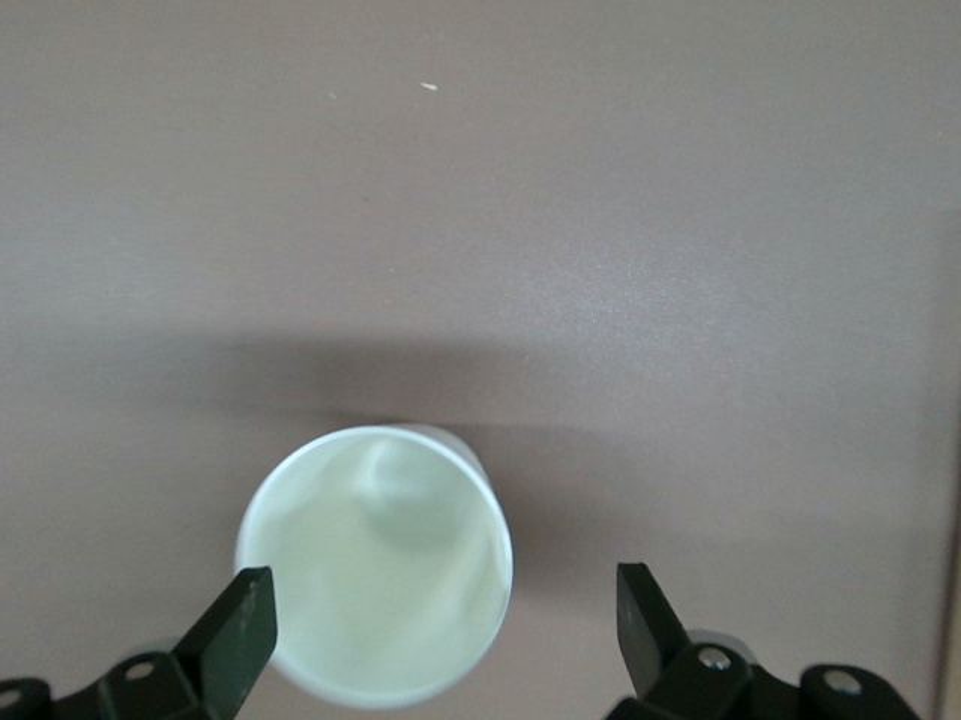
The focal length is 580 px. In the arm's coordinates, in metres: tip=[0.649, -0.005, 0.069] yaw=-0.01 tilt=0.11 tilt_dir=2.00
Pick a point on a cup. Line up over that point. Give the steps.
Cup: pixel (379, 525)
Where the gripper would land: (464, 507)
Offset right in the picture ≈ -0.034 m
Offset up in the picture ≈ -0.005 m
Picture right, in the arm's axes = (cos(yaw), sin(yaw)) = (cos(-0.01), sin(-0.01)) = (1.000, -0.010)
Picture up, in the arm's axes = (-sin(yaw), cos(yaw)) = (0.010, 1.000)
Move = offset right * picture right + offset up * picture up = -0.034 * (1.000, -0.010) + (-0.005) * (0.010, 1.000) = (-0.034, -0.005) m
New position = tip + move = (0.649, -0.005) + (-0.034, -0.005) = (0.615, -0.010) m
Distance to move = sqrt((-0.034)^2 + (-0.005)^2) = 0.034 m
Lined up to begin with (within 0.02 m)? 0.034 >= 0.02, so no
